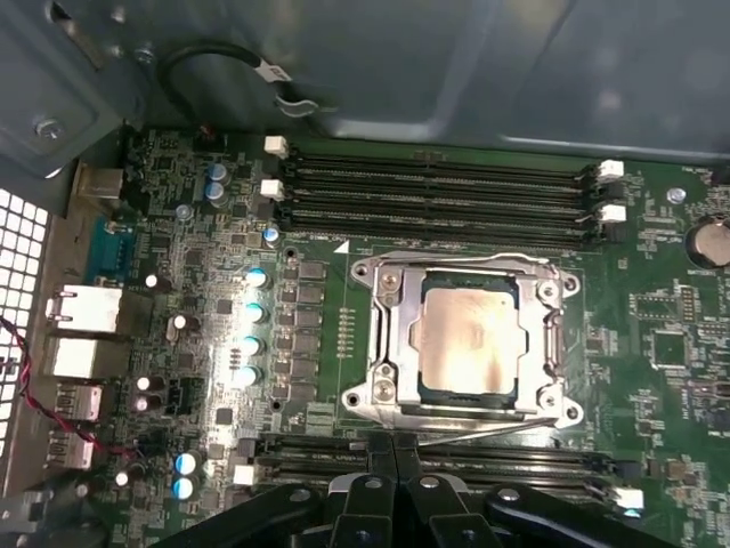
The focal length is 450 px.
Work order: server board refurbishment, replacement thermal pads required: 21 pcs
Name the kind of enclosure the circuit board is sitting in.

A grey metal computer case

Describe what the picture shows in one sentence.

A black gripper reaches over a green computer motherboard with a processor in its metal socket frame and long memory slots above and below it.

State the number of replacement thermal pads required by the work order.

21 pcs

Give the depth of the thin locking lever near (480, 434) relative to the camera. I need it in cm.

18.9

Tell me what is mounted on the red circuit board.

The board is green; it holds a processor and memory slots.

